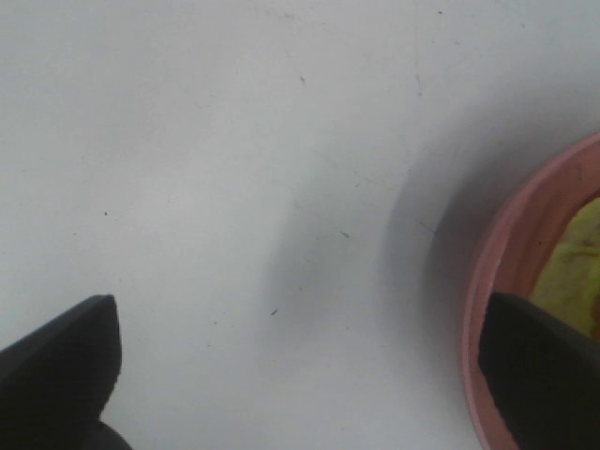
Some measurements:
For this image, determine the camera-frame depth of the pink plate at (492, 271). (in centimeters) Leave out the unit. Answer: 22.9
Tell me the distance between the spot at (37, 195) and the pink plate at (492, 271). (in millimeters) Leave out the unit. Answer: 233
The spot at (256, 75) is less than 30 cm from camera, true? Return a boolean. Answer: True
